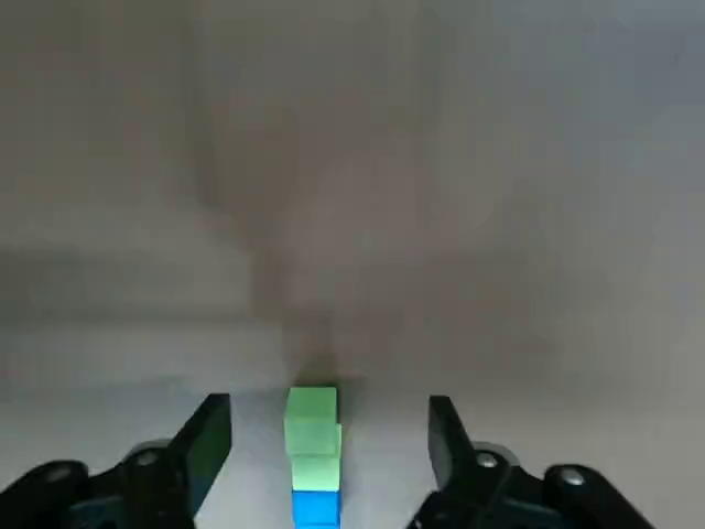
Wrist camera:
As seen by the hand camera, should the hand move up or down to line up on the blue magnetic cube near (314,507)?
Answer:
down
fingers to the green cube near (312,407) how far
Answer:
about 14 millimeters
How far in front of the tool tip does the blue magnetic cube near (314,507) sit along the approach axis, ignoring sideways offset?
Answer:
about 19 millimeters
